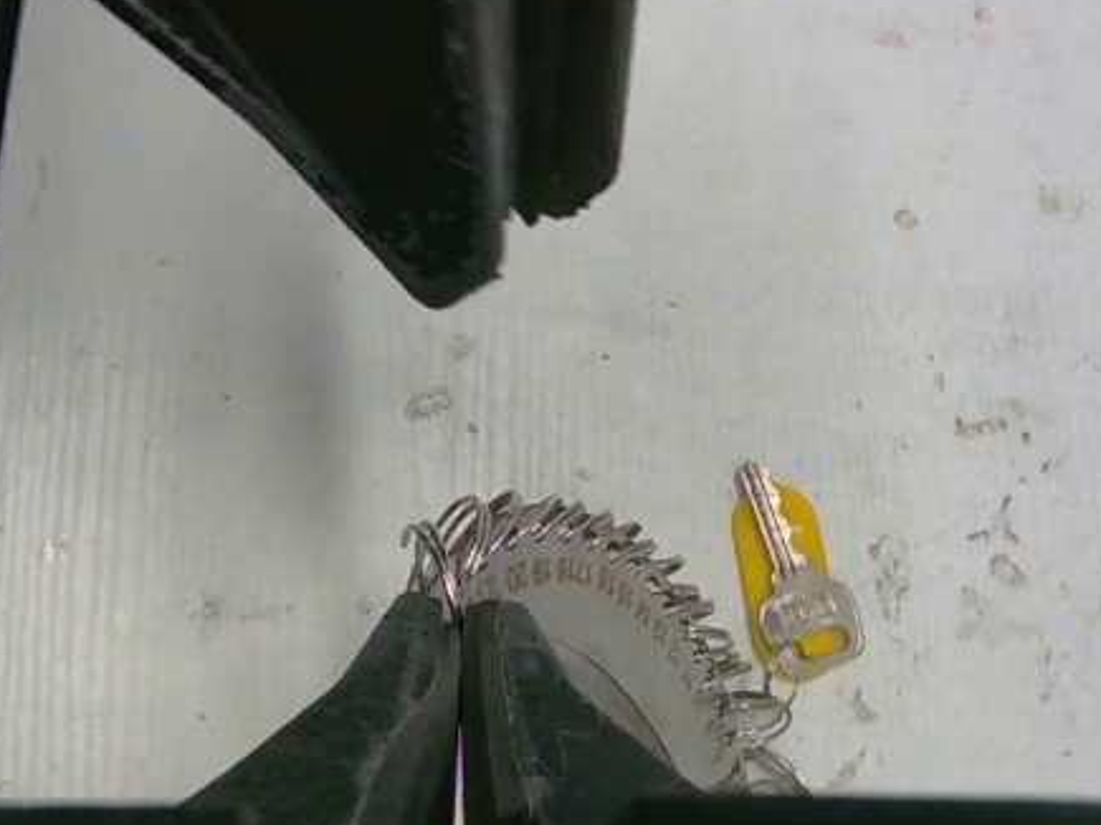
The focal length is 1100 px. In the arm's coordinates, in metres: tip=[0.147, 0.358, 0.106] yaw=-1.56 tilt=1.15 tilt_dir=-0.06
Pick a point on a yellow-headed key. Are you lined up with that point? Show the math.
Yellow-headed key: pixel (806, 618)
Going straight down, the gripper lands at: (393, 695)
Offset right in the image ~ 0.100 m
Offset up in the image ~ 0.020 m
Image right, in the arm's axes = (cos(yaw), sin(yaw)) = (cos(-1.56), sin(-1.56)) = (0.011, -1.000)
Image up, in the arm's axes = (-sin(yaw), cos(yaw)) = (1.000, 0.011)
Move = offset right * image right + offset up * image up = 0.100 * (0.011, -1.000) + 0.020 * (1.000, 0.011) = (0.021, -0.100) m
New position = tip + move = (0.147, 0.358) + (0.021, -0.100) = (0.168, 0.258) m
Distance to move = sqrt(0.021**2 + (-0.100)**2) = 0.102 m
Lined up (within 0.02 m)? 0.102 >= 0.02, so no
